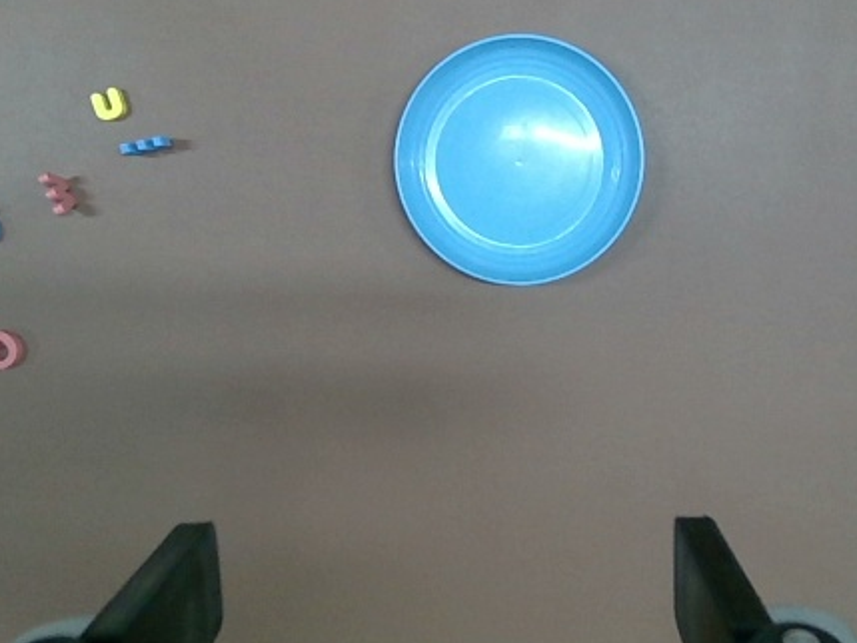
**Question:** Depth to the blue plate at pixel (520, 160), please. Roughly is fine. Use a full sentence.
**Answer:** The depth of the blue plate at pixel (520, 160) is 63 cm.

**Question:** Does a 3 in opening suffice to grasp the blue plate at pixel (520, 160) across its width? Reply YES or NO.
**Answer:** NO

